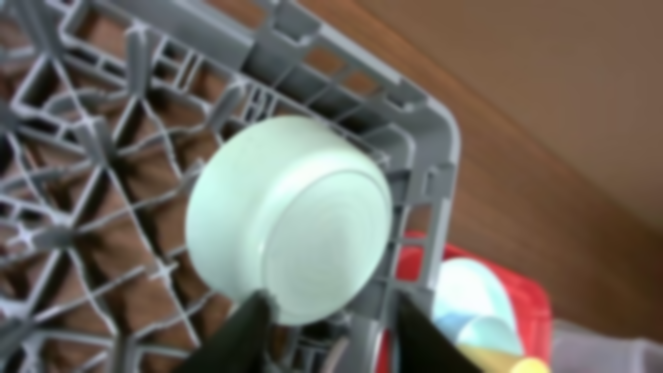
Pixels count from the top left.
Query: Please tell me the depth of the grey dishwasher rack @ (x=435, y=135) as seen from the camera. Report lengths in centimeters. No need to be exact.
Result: It's about 27 cm away.
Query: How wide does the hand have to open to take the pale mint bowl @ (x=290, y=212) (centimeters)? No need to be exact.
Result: Around 11 cm, I'd say.
